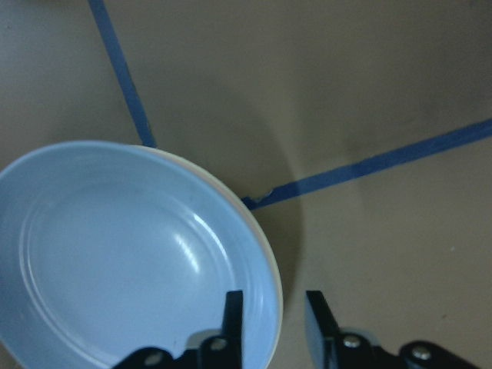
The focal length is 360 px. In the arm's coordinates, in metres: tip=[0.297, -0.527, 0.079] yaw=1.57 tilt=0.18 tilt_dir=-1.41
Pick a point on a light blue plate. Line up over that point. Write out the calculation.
Light blue plate: pixel (127, 245)
Spot straight below the gripper: (287, 254)
Error right in the image ≈ -0.109 m
Error up in the image ≈ 0.007 m
Image right, in the arm's axes = (cos(yaw), sin(yaw)) = (cos(1.57), sin(1.57)) = (0.001, 1.000)
Image up, in the arm's axes = (-sin(yaw), cos(yaw)) = (-1.000, 0.001)
Move = error right × image right + error up × image up = -0.109 × (0.001, 1.000) + 0.007 × (-1.000, 0.001) = (-0.007, -0.109) m
Target = tip + move = (0.297, -0.527) + (-0.007, -0.109) = (0.290, -0.636) m
Distance to move = √((-0.007)² + (-0.109)²) = 0.109 m
Already lined up (within 0.02 m)? 0.109 ≥ 0.02, so no
